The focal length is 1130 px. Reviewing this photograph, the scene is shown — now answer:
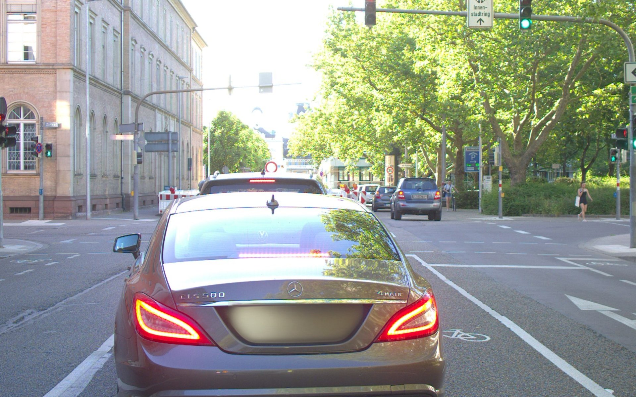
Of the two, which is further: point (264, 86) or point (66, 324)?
point (264, 86)

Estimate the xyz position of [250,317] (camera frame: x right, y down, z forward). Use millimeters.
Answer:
(-328, 613, 5707)

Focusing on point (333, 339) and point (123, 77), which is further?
point (123, 77)

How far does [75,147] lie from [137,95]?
12.8m

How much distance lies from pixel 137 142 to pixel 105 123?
6844mm

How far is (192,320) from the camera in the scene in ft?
18.6

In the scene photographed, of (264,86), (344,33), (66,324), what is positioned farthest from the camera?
(344,33)

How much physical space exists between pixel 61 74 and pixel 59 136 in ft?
7.88

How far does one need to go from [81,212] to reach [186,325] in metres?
39.5

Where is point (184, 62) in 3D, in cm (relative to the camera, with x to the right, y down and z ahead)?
(-884, -886, 7657)

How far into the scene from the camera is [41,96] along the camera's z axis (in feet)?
145

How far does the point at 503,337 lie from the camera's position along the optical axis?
11.2 m

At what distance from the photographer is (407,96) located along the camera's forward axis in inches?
2643

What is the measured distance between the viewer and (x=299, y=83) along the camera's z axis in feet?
157

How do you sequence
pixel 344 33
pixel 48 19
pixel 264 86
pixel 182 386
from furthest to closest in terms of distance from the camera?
pixel 344 33 → pixel 264 86 → pixel 48 19 → pixel 182 386

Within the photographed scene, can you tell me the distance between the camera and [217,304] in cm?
568

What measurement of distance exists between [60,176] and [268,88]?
30.9ft

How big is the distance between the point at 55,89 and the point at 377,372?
132ft

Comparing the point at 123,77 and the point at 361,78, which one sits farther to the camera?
the point at 361,78

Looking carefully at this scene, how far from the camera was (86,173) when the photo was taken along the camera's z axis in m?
45.5

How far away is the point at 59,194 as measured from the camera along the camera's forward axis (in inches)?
1746

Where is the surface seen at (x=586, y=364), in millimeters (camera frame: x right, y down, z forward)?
(2319, 1448, 9728)

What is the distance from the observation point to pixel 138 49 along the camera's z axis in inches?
2233
